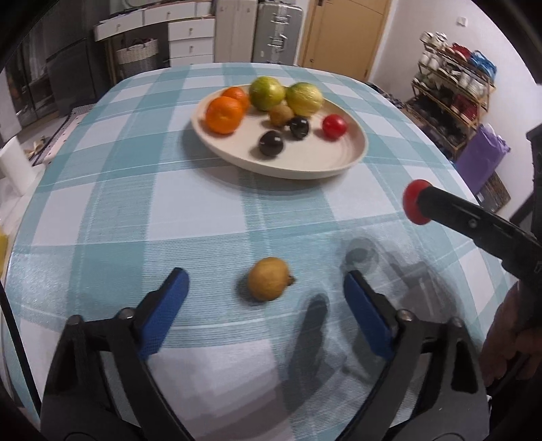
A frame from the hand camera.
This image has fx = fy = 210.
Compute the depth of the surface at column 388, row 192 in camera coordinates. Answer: Roughly 225mm
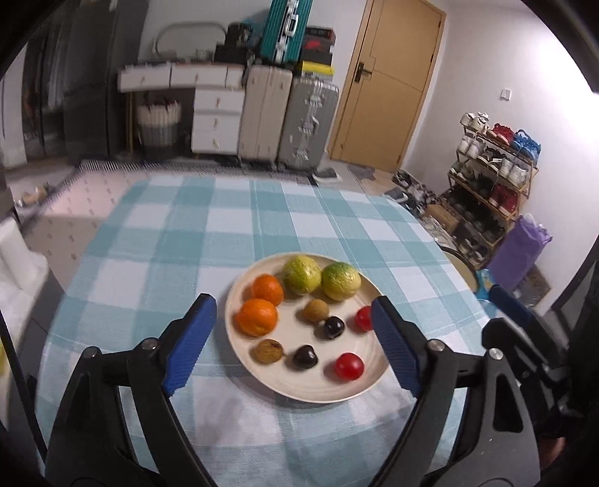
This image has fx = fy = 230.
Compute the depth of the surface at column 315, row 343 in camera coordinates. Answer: Roughly 265mm
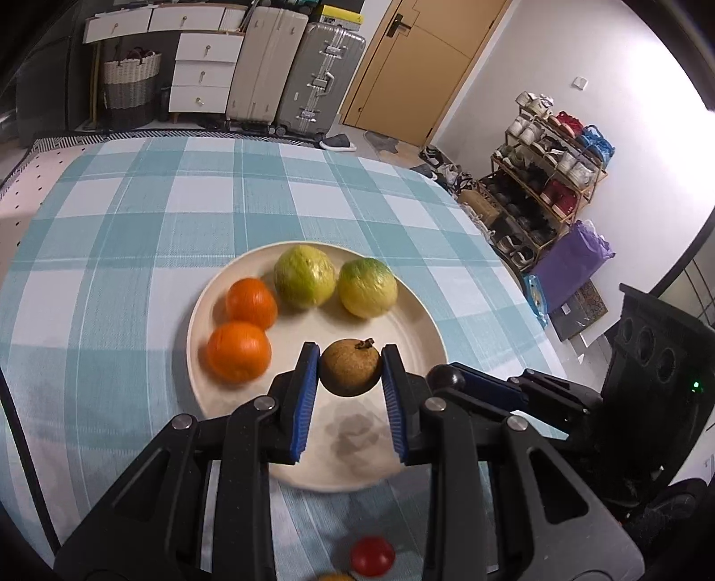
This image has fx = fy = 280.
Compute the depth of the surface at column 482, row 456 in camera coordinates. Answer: Roughly 62mm
